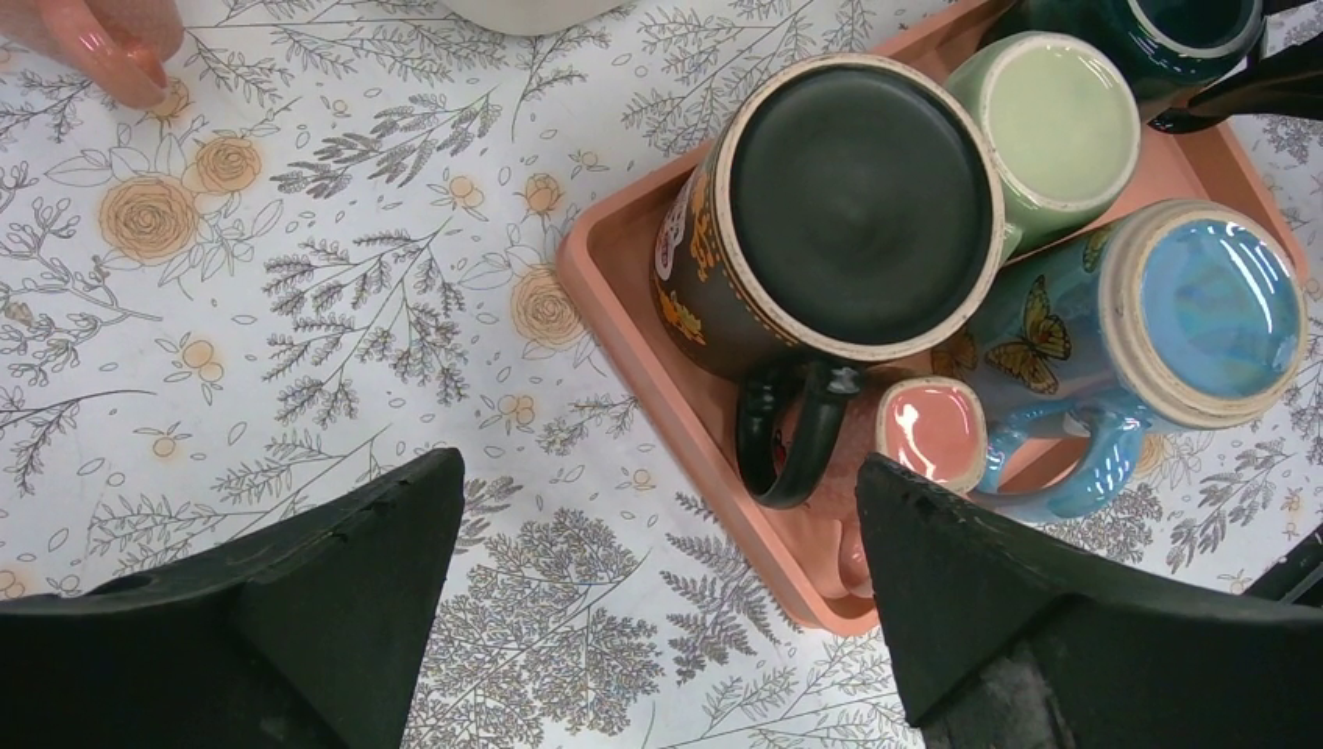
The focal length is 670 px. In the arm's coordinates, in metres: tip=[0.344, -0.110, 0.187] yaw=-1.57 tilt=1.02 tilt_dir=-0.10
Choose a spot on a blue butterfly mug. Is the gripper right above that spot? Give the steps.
Blue butterfly mug: at (1131, 336)
Going straight down, the gripper lands at: (600, 470)
Error right in the picture ≈ 0.170 m
Error up in the picture ≈ 0.046 m
Picture right, in the arm's axes = (cos(yaw), sin(yaw)) = (cos(-1.57), sin(-1.57)) = (0.001, -1.000)
Picture up, in the arm's axes = (-sin(yaw), cos(yaw)) = (1.000, 0.001)
Move = error right · picture right + error up · picture up = 0.170 · (0.001, -1.000) + 0.046 · (1.000, 0.001) = (0.046, -0.170) m
New position = tip + move = (0.344, -0.110) + (0.046, -0.170) = (0.390, -0.280) m
Length of the move = √(0.046² + (-0.170)²) = 0.176 m
Lined up (within 0.02 m)? 0.176 ≥ 0.02, so no
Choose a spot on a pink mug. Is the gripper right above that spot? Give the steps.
Pink mug: at (94, 39)
Going straight down, the gripper lands at: (600, 470)
Error right in the picture ≈ -0.184 m
Error up in the picture ≈ 0.145 m
Picture right, in the arm's axes = (cos(yaw), sin(yaw)) = (cos(-1.57), sin(-1.57)) = (0.001, -1.000)
Picture up, in the arm's axes = (-sin(yaw), cos(yaw)) = (1.000, 0.001)
Move = error right · picture right + error up · picture up = -0.184 · (0.001, -1.000) + 0.145 · (1.000, 0.001) = (0.145, 0.184) m
New position = tip + move = (0.344, -0.110) + (0.145, 0.184) = (0.489, 0.074) m
Length of the move = √(0.145² + 0.184²) = 0.234 m
Lined up (within 0.02 m)? 0.234 ≥ 0.02, so no
